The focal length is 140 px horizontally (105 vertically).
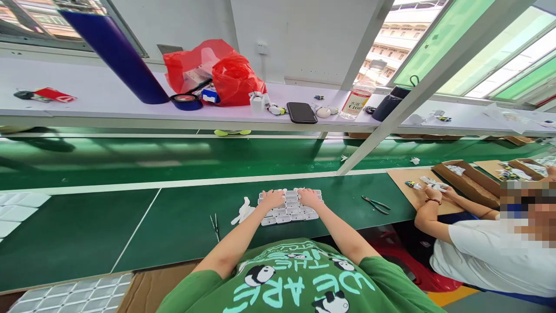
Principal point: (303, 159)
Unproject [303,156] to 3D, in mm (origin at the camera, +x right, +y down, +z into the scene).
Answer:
(3, -24, 926)

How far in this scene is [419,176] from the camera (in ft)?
3.086

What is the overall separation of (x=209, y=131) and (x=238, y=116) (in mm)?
685

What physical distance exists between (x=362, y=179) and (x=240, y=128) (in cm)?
91.4

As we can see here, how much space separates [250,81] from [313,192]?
58.2 cm

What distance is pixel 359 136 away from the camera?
3.808 feet

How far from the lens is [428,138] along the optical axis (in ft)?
4.576

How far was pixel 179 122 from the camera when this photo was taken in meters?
0.870

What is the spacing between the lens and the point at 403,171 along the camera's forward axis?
0.942 metres

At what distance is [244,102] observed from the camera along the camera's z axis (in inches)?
15.86

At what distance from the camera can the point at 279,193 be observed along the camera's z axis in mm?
572

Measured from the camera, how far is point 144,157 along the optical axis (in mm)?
1082

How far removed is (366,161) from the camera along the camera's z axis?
1004mm

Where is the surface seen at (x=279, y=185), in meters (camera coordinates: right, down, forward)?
(-0.124, 0.179, 0.699)

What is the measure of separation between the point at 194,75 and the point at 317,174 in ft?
2.385

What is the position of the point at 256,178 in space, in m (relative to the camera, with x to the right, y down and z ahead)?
(-0.218, 0.123, 0.627)
